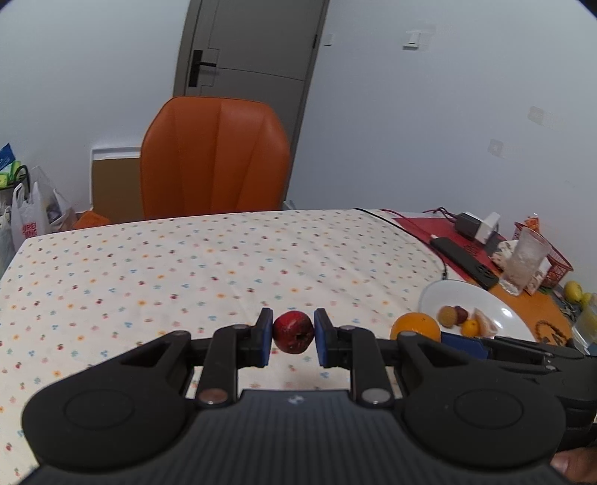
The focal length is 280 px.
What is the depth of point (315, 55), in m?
1.564
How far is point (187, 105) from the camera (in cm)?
77.4
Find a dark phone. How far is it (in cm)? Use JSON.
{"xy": [465, 257], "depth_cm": 50.0}
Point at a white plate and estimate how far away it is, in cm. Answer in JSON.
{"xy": [481, 294], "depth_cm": 34.3}
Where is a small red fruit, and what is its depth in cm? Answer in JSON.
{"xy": [293, 331], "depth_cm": 13.2}
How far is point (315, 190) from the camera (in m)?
1.764
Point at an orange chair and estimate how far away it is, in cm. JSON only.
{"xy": [214, 159], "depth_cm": 87.7}
